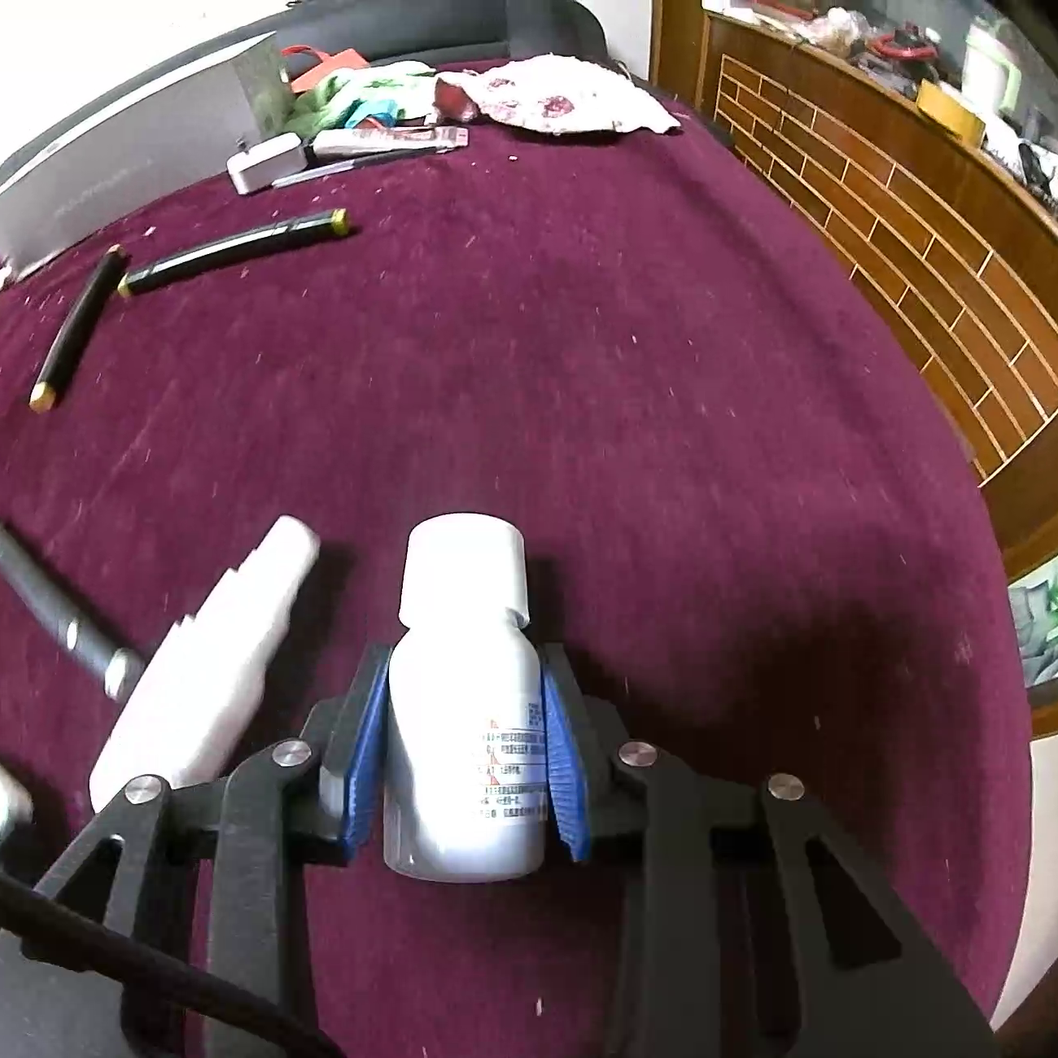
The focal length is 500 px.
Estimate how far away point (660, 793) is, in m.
0.07
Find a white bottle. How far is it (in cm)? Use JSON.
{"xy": [465, 744], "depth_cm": 8.9}
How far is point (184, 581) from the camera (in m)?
0.15
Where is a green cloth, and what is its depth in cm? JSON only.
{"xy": [330, 115], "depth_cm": 28.3}
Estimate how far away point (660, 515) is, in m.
0.14
